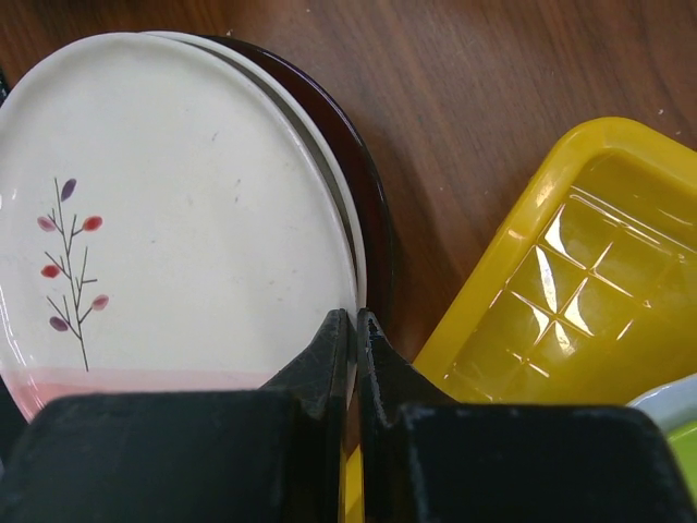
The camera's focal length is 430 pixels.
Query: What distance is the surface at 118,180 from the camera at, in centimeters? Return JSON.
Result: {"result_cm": 17.5}
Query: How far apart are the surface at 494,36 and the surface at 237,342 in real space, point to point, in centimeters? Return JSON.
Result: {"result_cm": 18.2}
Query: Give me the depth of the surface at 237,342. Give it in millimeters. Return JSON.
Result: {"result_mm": 175}
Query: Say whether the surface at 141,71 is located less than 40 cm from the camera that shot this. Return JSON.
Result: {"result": true}
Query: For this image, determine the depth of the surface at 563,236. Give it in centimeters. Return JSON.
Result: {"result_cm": 20.0}
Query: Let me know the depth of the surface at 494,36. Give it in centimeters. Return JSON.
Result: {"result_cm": 20.1}
